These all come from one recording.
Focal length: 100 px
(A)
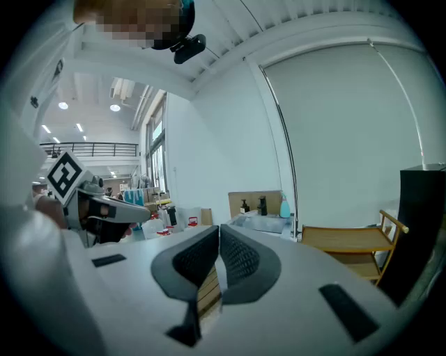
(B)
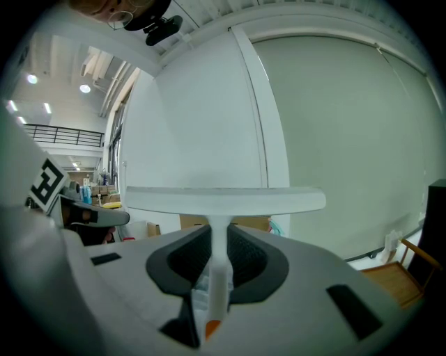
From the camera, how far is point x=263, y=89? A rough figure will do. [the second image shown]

454mm

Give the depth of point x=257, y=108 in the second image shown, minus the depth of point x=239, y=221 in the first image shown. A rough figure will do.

-450mm

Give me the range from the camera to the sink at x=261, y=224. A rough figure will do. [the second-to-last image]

827mm

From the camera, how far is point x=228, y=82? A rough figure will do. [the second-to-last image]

1175mm

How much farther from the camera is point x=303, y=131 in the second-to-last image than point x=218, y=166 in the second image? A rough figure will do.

262mm

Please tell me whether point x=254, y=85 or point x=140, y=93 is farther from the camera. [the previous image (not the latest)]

Point x=140, y=93

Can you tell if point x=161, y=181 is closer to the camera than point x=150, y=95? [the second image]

Yes

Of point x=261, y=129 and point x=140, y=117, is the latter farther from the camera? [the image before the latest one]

Yes

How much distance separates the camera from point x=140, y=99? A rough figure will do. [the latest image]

1175mm

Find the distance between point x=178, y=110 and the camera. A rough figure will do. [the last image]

748mm

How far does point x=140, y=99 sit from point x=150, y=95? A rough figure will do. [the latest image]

355mm

